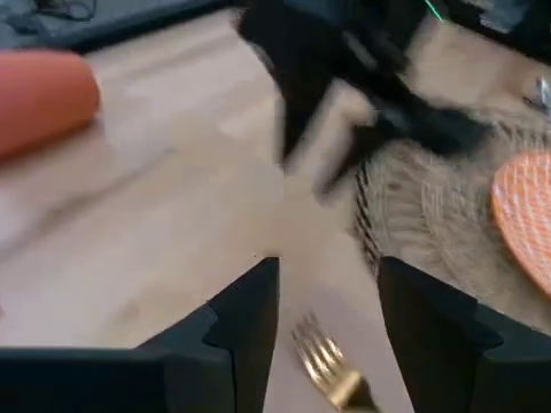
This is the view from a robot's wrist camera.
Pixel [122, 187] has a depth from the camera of 31.6 centimetres.
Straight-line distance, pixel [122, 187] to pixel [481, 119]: 42.0 centimetres.
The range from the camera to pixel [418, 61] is 53.8 centimetres.
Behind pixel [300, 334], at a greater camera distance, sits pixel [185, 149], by 11.0 centimetres.
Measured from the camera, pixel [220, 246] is 29.0 centimetres away.
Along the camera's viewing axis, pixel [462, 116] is 18.4 centimetres out.
